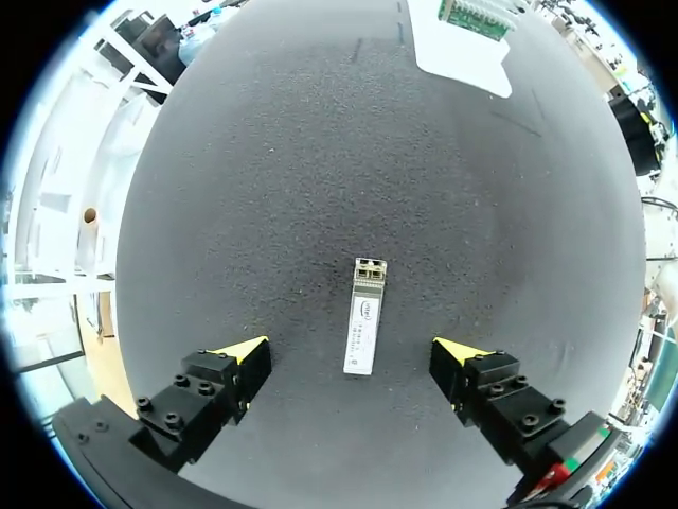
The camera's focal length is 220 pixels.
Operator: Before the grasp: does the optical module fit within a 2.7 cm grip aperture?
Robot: yes
